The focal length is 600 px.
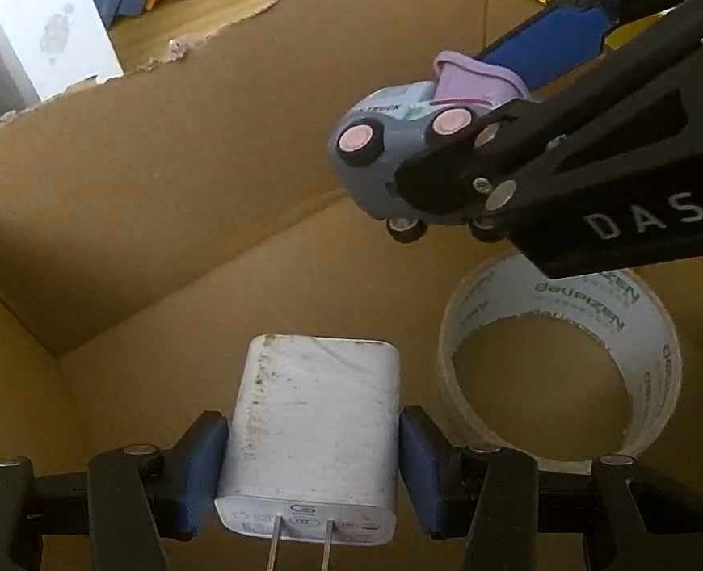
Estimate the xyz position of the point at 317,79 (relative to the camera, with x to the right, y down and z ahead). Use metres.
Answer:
(-0.012, -0.077, 0.216)

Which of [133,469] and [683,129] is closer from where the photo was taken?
[683,129]

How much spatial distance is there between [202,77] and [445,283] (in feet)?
0.431

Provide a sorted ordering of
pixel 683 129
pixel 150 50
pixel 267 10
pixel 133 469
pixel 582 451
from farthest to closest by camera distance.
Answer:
pixel 150 50, pixel 582 451, pixel 267 10, pixel 133 469, pixel 683 129

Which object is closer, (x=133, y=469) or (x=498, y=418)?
(x=133, y=469)

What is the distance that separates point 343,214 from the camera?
275 mm

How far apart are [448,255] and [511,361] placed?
59 millimetres

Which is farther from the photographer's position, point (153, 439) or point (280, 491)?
point (153, 439)

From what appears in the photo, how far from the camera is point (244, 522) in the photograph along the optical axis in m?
0.133

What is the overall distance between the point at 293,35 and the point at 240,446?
0.137 m

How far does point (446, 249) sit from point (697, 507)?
196mm

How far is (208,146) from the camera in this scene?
0.685 ft

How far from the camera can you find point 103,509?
80mm

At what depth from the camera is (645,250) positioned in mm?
85

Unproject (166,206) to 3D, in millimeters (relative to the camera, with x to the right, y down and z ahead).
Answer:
(-69, -30, 217)

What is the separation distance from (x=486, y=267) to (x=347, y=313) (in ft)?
0.227

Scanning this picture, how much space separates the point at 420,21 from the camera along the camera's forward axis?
0.726ft

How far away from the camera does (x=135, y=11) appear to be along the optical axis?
309mm

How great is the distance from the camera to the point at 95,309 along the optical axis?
0.234 metres

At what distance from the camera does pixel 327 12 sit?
19.5cm

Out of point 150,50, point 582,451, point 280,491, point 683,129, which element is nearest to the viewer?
point 683,129

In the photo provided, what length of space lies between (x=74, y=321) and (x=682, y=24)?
23.3 cm

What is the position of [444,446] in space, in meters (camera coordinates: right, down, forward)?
(0.019, 0.032, 0.118)
